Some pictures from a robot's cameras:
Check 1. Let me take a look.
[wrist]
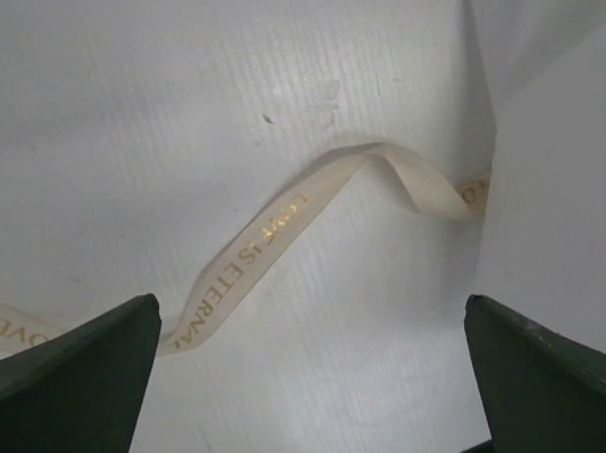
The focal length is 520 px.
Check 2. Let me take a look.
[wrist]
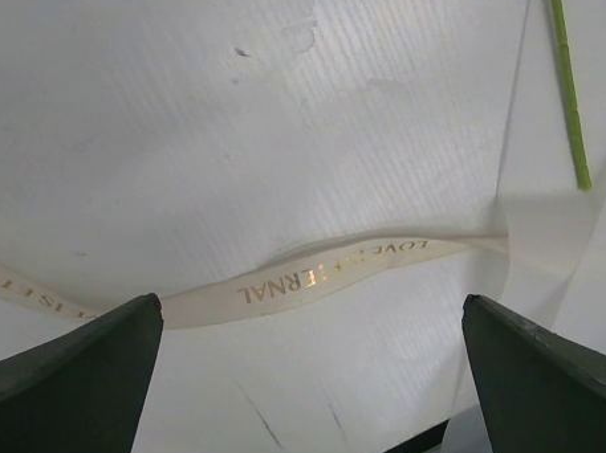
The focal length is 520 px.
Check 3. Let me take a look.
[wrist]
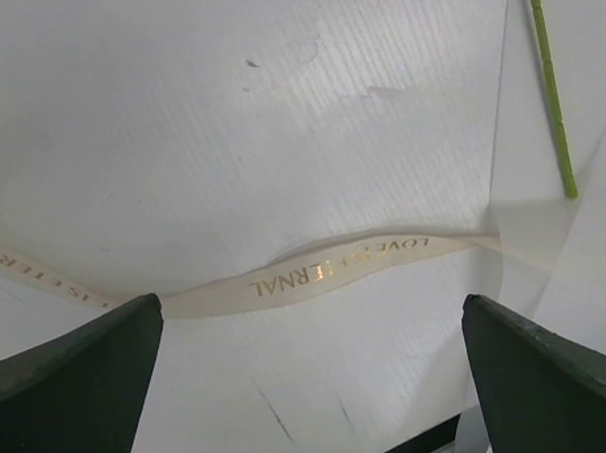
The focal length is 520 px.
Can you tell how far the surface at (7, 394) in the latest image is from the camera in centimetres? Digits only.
7.9
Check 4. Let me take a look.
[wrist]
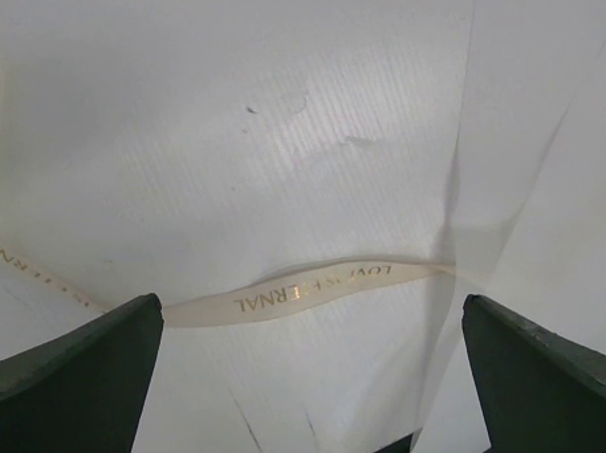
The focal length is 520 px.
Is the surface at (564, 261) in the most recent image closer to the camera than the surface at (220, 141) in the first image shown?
no
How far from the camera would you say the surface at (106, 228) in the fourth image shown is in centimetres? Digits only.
32.0
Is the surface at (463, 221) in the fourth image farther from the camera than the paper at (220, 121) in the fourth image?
yes
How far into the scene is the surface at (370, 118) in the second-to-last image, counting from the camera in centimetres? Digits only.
29.4
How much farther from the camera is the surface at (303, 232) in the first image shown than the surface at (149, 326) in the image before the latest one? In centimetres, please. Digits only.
15.4
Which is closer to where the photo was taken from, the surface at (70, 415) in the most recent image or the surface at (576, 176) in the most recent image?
surface at (70, 415) in the most recent image
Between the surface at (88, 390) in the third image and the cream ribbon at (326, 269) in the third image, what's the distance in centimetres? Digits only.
21.6
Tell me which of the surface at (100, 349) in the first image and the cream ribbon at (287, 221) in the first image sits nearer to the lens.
surface at (100, 349) in the first image
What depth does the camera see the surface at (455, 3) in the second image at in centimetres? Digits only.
26.1
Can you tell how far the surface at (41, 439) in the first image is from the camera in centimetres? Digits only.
8.6
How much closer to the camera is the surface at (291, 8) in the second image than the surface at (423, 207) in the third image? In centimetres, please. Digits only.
6.5
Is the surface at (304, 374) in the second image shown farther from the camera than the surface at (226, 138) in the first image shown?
yes
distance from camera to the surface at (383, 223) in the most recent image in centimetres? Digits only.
36.2
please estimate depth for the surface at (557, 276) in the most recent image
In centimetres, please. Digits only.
40.3
